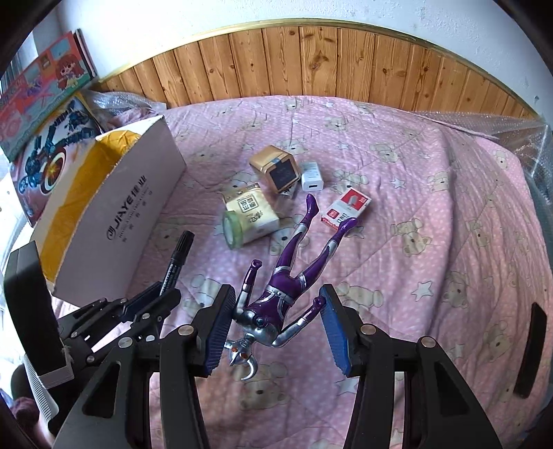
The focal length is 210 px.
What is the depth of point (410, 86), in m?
0.371
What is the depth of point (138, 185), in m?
0.248
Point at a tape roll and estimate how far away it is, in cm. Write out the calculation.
Position in the image: (233, 232)
Endpoints: (228, 211), (236, 248)
Span in the image = sqrt((236 - 228)^2 + (248 - 211)^2) = 38 px
Actual span ≈ 4.5 cm
Depth = focal length * actual span / span in the image = 210 * 4.5 / 38 = 24.9 cm
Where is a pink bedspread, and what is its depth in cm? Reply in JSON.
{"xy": [444, 258], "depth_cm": 20.1}
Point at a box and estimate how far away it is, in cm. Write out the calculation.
Position in the image: (275, 165)
Endpoints: (261, 178), (292, 155)
Span in the image = sqrt((292 - 261)^2 + (178 - 155)^2) = 39 px
Actual span ≈ 5.1 cm
Depth = focal length * actual span / span in the image = 210 * 5.1 / 39 = 27.5 cm
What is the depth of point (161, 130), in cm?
27.1
